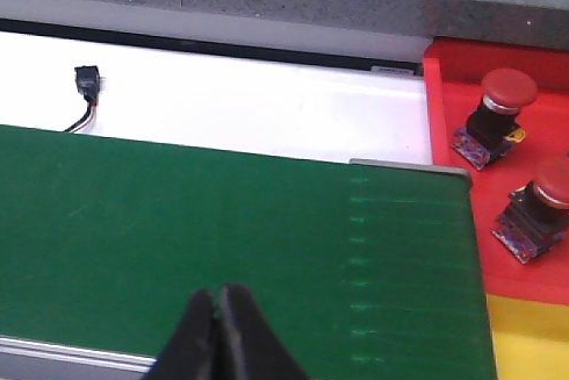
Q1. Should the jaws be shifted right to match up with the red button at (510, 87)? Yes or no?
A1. Yes

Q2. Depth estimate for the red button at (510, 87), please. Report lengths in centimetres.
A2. 40.9 cm

